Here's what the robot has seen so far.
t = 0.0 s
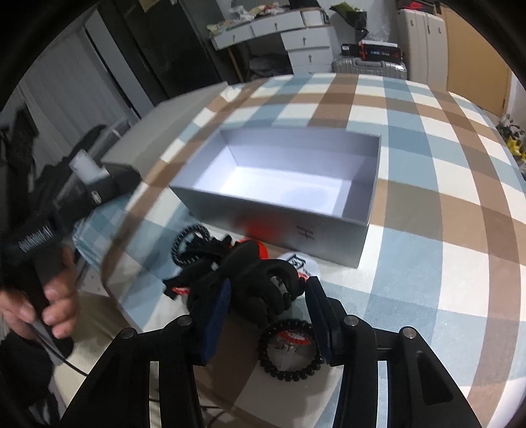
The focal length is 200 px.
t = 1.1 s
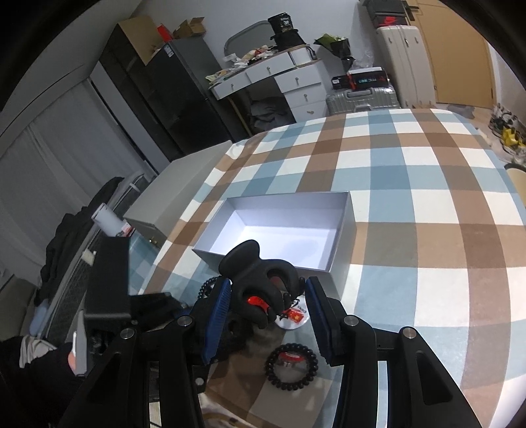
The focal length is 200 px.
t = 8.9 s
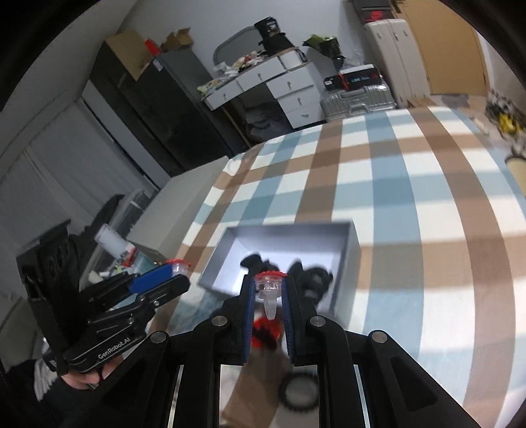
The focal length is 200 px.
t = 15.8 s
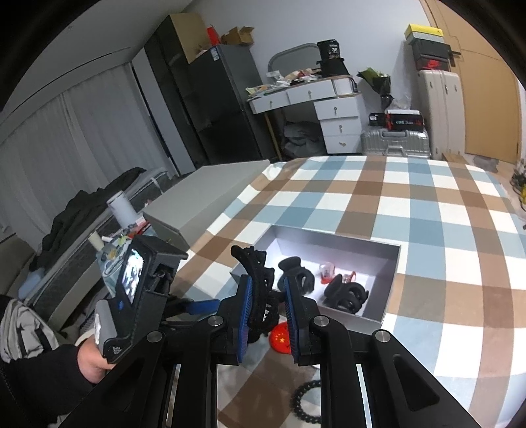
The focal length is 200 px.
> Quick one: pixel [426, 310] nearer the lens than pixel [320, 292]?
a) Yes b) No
a
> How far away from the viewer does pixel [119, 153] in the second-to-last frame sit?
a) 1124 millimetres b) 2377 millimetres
b
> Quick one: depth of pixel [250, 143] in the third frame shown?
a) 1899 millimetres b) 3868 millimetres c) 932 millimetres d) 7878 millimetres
a
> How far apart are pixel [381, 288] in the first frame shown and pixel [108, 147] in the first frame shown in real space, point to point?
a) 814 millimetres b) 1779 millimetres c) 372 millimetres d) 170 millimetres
b
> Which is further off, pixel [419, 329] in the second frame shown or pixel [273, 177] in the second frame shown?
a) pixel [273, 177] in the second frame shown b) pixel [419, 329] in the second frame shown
a
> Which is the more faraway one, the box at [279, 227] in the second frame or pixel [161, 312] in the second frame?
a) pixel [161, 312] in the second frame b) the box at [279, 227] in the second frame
b
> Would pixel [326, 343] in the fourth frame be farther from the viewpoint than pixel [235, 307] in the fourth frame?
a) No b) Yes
a
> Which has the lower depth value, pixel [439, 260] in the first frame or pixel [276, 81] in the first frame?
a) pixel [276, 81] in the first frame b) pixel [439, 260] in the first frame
b
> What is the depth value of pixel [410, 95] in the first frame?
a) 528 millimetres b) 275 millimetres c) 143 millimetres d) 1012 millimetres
b
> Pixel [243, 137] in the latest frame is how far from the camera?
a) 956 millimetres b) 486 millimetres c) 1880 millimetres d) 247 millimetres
c
